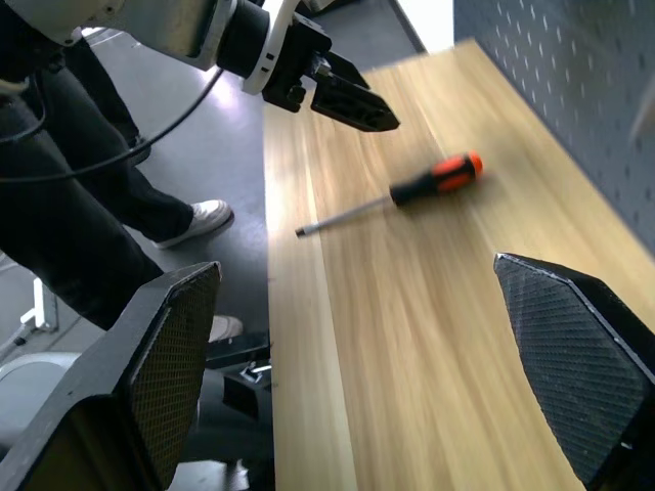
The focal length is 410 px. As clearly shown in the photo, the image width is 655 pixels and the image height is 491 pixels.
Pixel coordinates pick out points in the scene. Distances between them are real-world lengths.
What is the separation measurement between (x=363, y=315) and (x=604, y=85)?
0.245m

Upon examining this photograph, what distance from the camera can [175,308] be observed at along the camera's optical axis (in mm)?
75

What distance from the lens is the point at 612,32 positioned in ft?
0.886

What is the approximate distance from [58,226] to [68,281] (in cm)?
11.4

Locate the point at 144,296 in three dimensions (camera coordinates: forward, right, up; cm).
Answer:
(7.7, -3.4, -1.0)

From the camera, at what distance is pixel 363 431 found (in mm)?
271

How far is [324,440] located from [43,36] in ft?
1.042

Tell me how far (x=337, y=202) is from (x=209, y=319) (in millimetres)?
318

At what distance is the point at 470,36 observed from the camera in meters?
0.517

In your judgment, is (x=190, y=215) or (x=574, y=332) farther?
(x=190, y=215)

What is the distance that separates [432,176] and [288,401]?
0.225 metres

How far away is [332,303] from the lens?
0.337 m

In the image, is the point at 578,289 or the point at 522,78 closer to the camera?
the point at 578,289

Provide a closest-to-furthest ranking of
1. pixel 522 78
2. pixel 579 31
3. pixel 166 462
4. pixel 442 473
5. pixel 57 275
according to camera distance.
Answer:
1. pixel 166 462
2. pixel 442 473
3. pixel 579 31
4. pixel 522 78
5. pixel 57 275

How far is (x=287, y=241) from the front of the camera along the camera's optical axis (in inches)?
15.44

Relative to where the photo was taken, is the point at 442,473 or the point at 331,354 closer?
the point at 442,473

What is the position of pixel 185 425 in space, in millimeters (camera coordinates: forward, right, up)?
(77, -26, -35)

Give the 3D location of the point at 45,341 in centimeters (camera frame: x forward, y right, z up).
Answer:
(134.0, -92.4, -32.4)

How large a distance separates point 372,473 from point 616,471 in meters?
0.221

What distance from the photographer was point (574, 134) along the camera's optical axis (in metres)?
0.341

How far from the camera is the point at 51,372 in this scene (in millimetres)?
324

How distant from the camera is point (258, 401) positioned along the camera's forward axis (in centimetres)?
45.1

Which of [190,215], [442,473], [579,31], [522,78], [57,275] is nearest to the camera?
[442,473]
